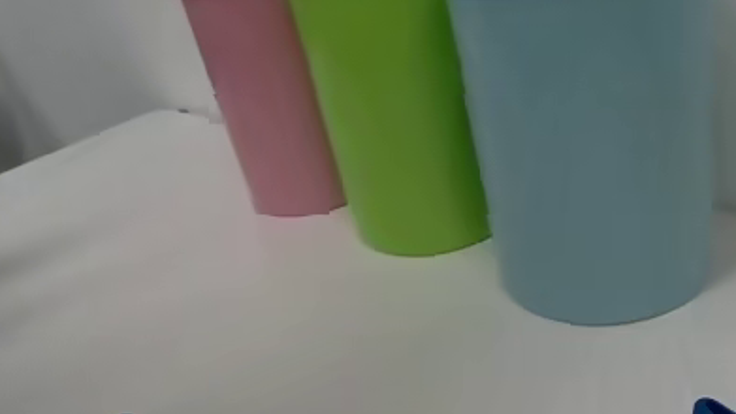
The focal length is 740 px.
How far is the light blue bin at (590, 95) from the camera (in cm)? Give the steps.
True size ≈ 14.0 cm
Edges: (479, 151), (710, 105)
Size in the image = √((710 - 479)² + (151 - 105)²) = 236 px
Distance = focal length × true size / size in the image = 740 × 14.0 / 236 = 43.9 cm
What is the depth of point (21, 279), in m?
0.707
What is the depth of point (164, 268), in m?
0.672
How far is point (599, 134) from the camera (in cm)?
41.5
